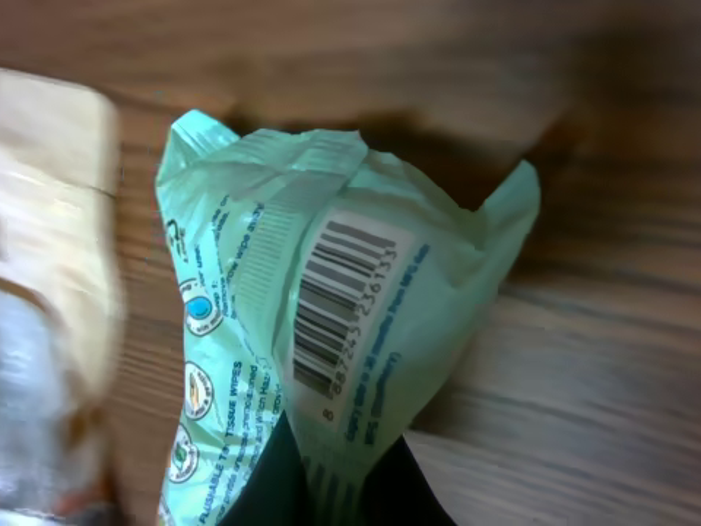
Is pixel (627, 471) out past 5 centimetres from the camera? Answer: yes
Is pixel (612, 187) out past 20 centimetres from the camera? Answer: no
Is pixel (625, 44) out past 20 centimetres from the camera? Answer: no
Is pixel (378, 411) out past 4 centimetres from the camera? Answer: yes
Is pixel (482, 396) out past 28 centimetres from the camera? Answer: no
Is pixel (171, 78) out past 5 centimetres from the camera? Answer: yes
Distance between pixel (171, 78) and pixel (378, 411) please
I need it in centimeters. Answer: 9.8 centimetres
